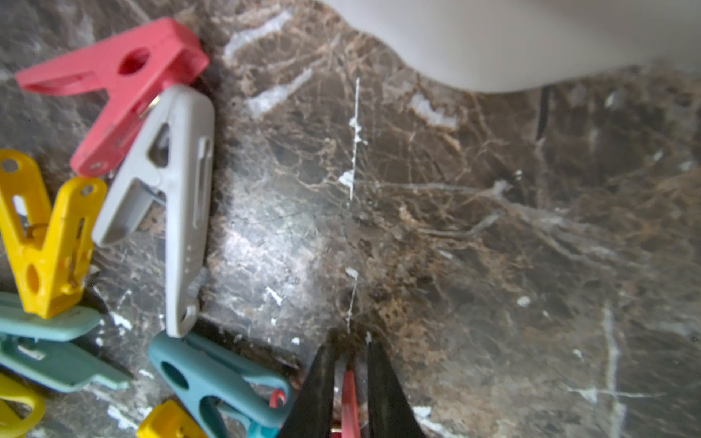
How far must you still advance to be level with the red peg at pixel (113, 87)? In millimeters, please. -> about 15 millimeters
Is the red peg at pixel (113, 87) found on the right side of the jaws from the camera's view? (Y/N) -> N
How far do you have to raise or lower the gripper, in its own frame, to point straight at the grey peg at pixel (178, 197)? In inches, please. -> 2.4 inches up
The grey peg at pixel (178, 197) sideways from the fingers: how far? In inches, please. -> 2.1 inches left
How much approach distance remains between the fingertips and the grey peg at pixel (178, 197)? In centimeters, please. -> about 0.6 centimeters
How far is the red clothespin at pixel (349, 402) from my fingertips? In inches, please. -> about 0.6 inches
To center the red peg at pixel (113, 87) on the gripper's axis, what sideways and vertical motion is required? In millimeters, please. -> 68 millimeters left; 88 millimeters up
